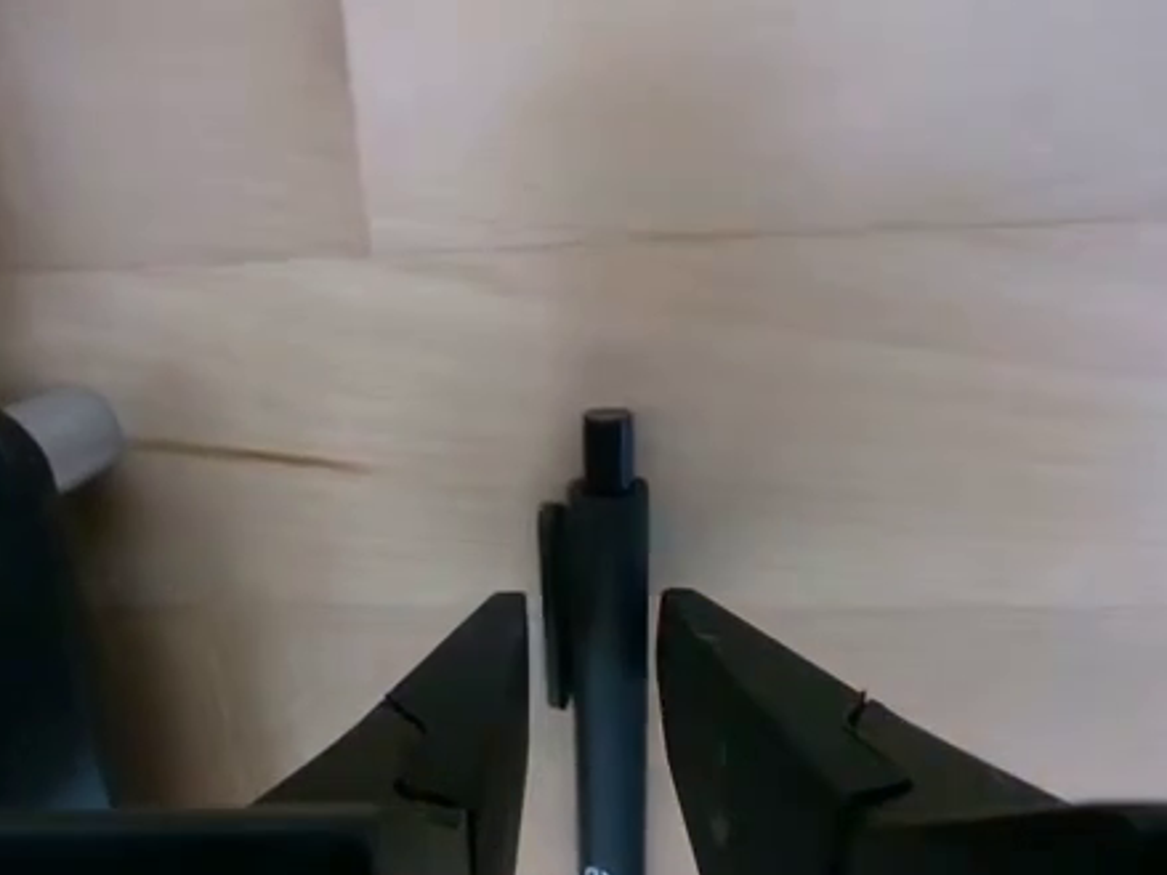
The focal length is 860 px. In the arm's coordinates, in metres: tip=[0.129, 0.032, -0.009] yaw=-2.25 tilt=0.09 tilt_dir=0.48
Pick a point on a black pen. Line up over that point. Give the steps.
Black pen: at (591, 527)
Where the gripper would land: (586, 632)
Error right in the picture ~ 0.000 m
Error up in the picture ~ 0.014 m
Picture right, in the arm's axes = (cos(yaw), sin(yaw)) = (cos(-2.25), sin(-2.25)) = (-0.628, -0.778)
Picture up, in the arm's axes = (-sin(yaw), cos(yaw)) = (0.778, -0.628)
Move = error right * picture right + error up * picture up = 0.000 * (-0.628, -0.778) + 0.014 * (0.778, -0.628) = (0.011, -0.009) m
Target = tip + move = (0.129, 0.032) + (0.011, -0.009) = (0.140, 0.023) m
Distance to move = sqrt(0.011**2 + (-0.009)**2) = 0.014 m
Lined up before the move (within 0.02 m)? 0.014 < 0.02, so yes
